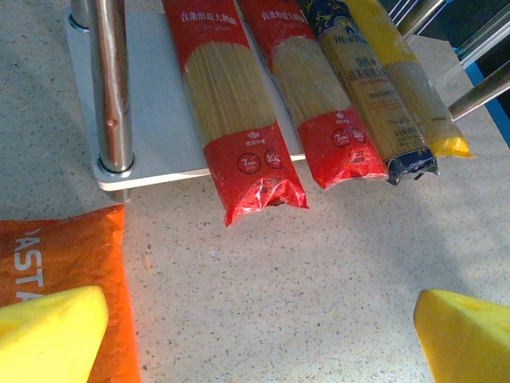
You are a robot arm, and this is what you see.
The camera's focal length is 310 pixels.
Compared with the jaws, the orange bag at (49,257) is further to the left in the image.
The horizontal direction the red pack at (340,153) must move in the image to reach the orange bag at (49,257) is left.
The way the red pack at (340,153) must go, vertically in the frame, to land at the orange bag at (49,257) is down.
